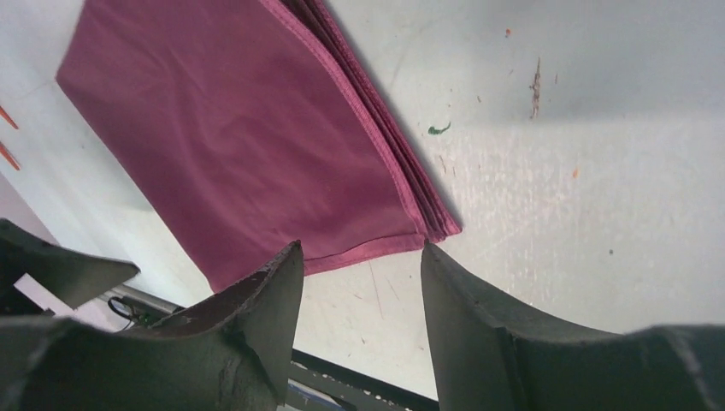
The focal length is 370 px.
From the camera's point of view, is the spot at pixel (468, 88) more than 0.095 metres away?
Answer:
yes
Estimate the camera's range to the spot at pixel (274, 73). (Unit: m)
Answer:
0.200 metres
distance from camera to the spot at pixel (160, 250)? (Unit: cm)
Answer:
43.6 centimetres
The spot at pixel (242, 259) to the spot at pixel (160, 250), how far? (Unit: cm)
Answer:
17.2 centimetres
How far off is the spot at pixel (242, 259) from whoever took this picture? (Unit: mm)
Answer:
329 millimetres
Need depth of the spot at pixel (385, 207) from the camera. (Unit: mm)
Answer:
214 millimetres
